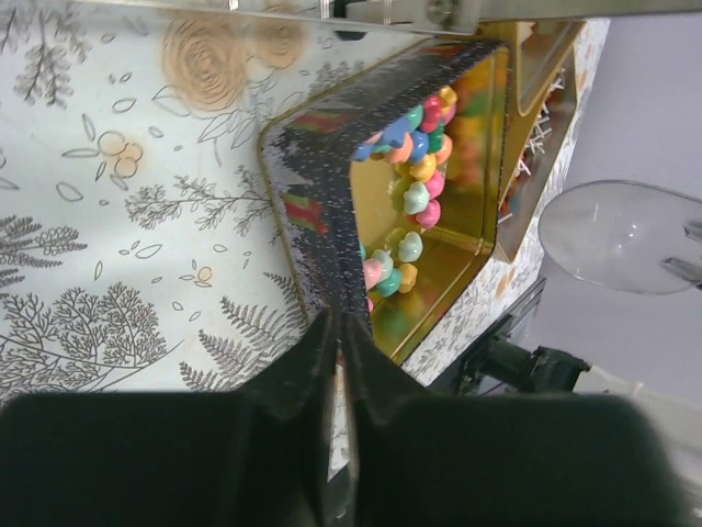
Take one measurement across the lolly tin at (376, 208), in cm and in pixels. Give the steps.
Actual span ≈ 15.3 cm
Edges: (368, 323), (387, 60)
Span in the image = √((387 − 368)² + (323 − 60)²) = 264 px
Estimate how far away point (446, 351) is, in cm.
53.4
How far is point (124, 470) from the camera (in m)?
0.030
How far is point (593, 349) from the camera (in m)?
0.857
